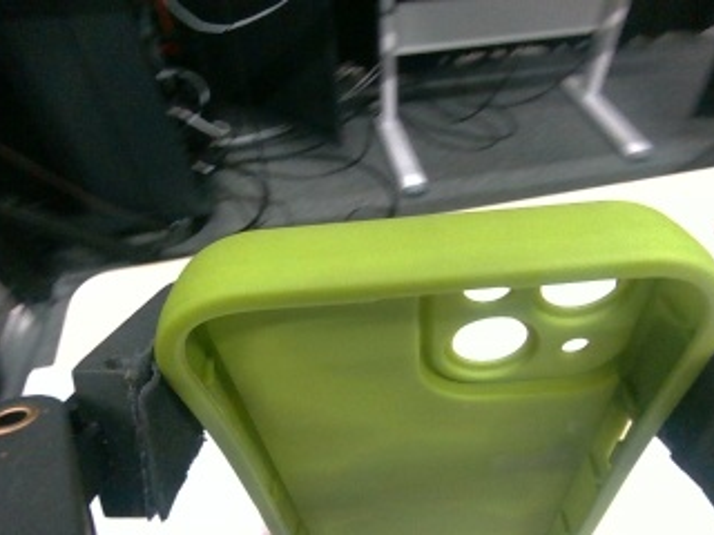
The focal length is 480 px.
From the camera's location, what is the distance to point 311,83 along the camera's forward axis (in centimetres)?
131.5

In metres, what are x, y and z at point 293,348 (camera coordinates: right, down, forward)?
(-0.009, 0.012, 0.072)

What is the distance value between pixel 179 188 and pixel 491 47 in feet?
4.77

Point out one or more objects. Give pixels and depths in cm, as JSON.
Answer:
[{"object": "green phone case", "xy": [438, 368], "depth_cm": 7.8}]

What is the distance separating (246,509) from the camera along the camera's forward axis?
256mm

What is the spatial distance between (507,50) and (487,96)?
15.30 inches

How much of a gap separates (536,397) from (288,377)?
0.04m

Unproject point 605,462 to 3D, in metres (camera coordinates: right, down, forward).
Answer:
(0.045, 0.036, 0.086)

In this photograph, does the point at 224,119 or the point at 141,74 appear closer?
the point at 141,74

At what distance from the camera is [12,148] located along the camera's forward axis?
105.5 centimetres

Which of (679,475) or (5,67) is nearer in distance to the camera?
(679,475)

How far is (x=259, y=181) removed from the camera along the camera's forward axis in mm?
1460

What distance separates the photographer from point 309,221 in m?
1.35

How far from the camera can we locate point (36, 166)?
107.9 centimetres

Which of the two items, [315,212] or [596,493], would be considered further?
[315,212]

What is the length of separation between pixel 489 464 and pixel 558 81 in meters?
2.00

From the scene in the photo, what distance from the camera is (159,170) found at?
117.1 cm

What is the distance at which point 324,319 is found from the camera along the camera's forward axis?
0.07 metres
